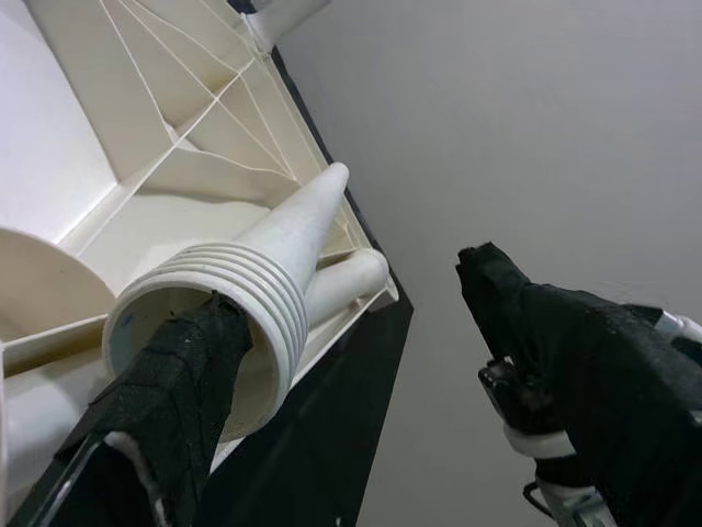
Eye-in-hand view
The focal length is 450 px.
The camera is separated from the spot at [509, 373] by 10.2 in.
The camera is separated from the spot at [92, 138] by 7.3 in.
The camera is separated from the spot at [558, 377] by 3.4 in.
The camera is separated from the spot at [440, 75] by 33.0 in.
